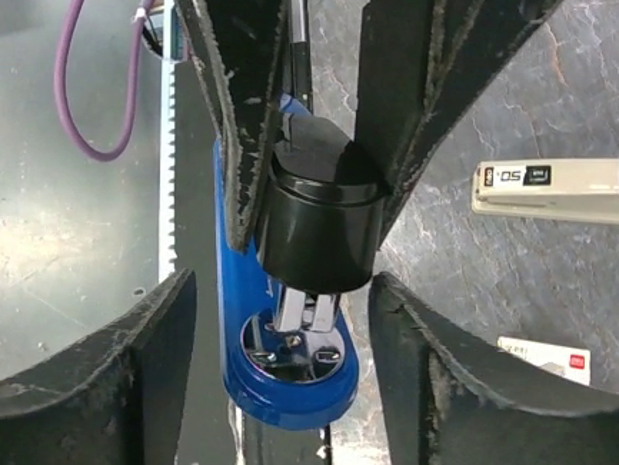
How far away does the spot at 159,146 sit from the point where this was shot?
46.6 cm.
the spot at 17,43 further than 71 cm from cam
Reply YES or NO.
NO.
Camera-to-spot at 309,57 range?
45.0 cm.
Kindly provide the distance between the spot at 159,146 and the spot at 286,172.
37.2 cm.
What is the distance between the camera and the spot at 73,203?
47.5 cm.
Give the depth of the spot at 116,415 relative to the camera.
7.7 cm.
